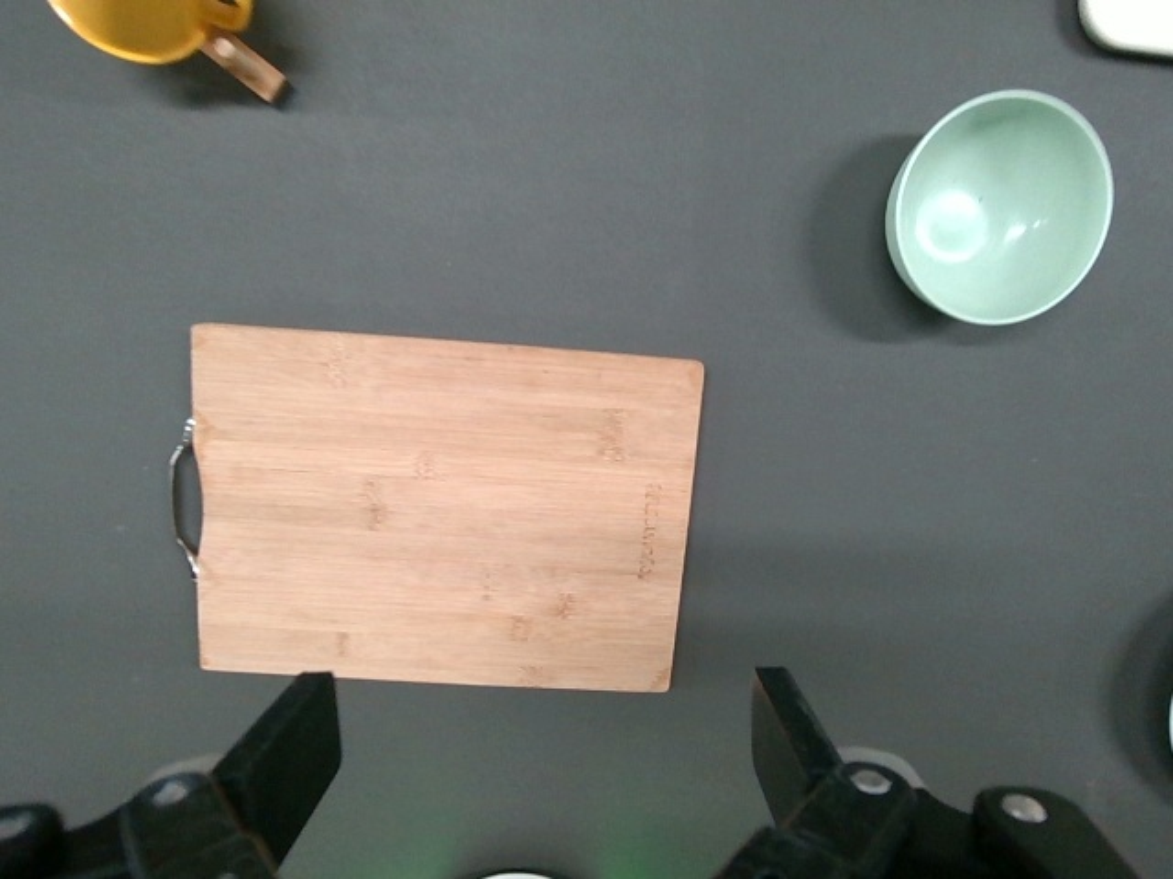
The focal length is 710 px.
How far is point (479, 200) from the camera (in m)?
0.456
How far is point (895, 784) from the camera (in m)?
0.104
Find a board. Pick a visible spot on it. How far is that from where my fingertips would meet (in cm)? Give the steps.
Where the fingertips would meet: pixel (547, 715), depth ≈ 16.4 cm
Board: pixel (433, 511), depth ≈ 47.9 cm
Ahead = object depth - fingertip depth = 47.9 - 16.4 = 31.5 cm
Right of the fingertips ≈ -9.7 cm
Down from the fingertips ≈ -1.9 cm
Straight-line distance = √(ahead² + right² + down²) = √(31.5² + (-9.7)² + (-1.9)²) = 33.0 cm
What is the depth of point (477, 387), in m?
0.465
